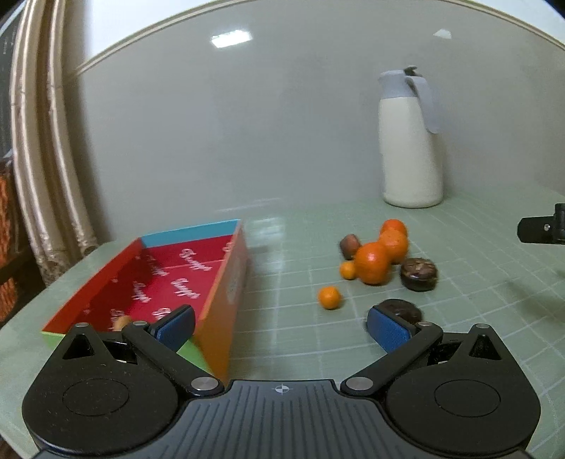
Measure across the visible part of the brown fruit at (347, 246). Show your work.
Physical span ~ 3.0 cm
Endpoints: (342, 256), (355, 235)
Apparent span = sqrt((355 - 342)**2 + (256 - 235)**2) = 25 px
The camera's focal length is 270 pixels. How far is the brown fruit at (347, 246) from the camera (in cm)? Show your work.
Depth = focal length * physical span / apparent span = 270 * 3.0 / 25 = 32.4 cm
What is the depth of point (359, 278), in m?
0.27
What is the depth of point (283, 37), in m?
0.46
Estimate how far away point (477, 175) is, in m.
0.53
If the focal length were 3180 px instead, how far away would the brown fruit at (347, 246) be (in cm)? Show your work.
Depth = focal length * physical span / apparent span = 3180 * 3.0 / 25 = 381.6 cm
